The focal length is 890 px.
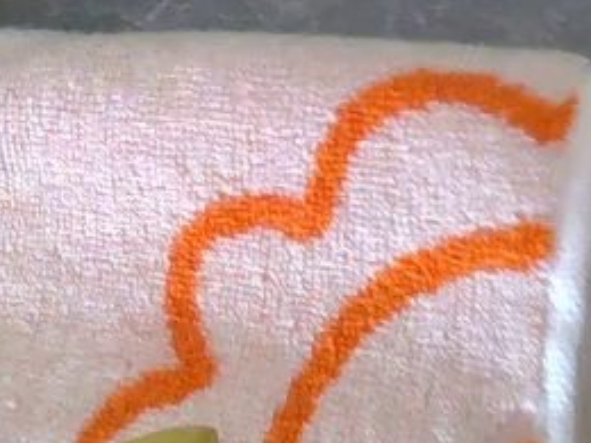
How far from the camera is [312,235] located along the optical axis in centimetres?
14.9

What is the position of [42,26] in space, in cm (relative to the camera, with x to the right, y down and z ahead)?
(-5.5, -4.3, 20.0)

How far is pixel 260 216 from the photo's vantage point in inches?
6.02

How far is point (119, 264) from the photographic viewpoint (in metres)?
0.167

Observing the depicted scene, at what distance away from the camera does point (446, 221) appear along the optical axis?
0.449ft

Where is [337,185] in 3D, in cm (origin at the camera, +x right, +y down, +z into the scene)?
(0.7, -0.6, 14.6)

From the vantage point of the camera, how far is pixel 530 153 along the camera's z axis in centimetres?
13.1

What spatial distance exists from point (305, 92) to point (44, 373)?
72 mm

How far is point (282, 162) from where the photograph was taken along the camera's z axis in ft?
0.493

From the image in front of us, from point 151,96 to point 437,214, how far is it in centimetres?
5.7

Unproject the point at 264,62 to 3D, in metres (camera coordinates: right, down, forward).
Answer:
(-0.005, -0.028, 0.154)

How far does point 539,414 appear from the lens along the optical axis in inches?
5.10

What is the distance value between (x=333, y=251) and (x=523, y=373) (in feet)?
0.120

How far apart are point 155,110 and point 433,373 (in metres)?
0.067

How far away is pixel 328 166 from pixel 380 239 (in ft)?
0.049

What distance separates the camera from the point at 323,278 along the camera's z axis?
14.8 centimetres

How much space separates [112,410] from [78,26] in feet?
0.270

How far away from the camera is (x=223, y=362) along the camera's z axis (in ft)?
0.512
